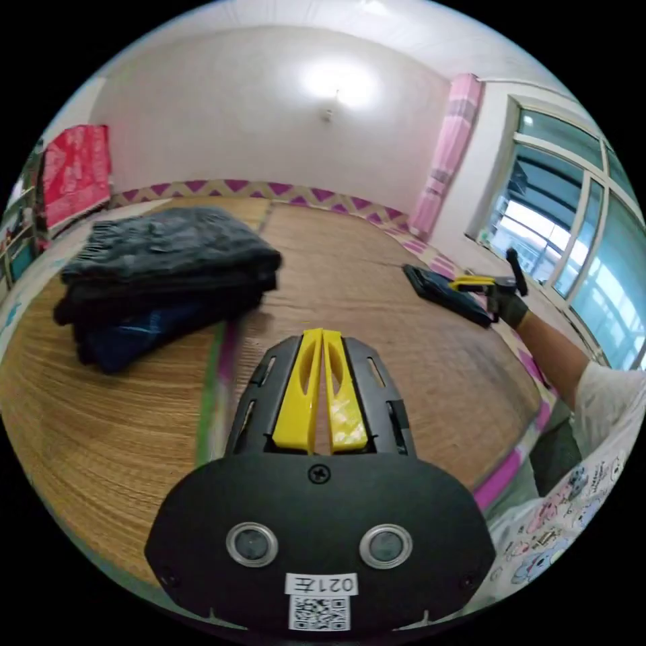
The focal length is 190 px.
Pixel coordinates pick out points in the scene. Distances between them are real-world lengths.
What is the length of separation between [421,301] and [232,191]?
5.999ft

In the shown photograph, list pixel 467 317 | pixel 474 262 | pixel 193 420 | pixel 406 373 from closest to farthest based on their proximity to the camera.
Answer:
pixel 193 420
pixel 406 373
pixel 467 317
pixel 474 262

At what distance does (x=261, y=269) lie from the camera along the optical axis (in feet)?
0.982

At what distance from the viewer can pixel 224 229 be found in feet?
1.003

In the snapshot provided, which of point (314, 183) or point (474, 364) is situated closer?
point (474, 364)

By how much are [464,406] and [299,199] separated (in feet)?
6.309

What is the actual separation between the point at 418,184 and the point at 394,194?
0.312 m

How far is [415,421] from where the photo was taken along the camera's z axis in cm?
26.9

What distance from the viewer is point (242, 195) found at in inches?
54.79

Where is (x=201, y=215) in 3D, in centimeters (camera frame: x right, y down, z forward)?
(-28.8, -25.7, 32.8)

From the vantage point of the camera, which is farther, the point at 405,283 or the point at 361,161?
the point at 361,161

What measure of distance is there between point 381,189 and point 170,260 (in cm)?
205.3

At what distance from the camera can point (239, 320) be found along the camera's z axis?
32.8 cm

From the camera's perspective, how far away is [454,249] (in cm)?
139.3

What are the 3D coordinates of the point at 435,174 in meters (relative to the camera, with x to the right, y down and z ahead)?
(1.015, -1.449, 1.248)

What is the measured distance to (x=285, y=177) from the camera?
1.371 meters

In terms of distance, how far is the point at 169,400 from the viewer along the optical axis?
191 millimetres

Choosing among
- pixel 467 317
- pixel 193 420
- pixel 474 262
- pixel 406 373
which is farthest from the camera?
pixel 474 262

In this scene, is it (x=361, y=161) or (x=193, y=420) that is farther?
(x=361, y=161)

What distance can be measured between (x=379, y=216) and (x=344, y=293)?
1779 mm

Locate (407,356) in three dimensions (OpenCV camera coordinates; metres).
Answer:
(0.168, 0.058, 0.377)

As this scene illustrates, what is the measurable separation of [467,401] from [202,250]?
0.570m

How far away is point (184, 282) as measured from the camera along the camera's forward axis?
0.228 meters
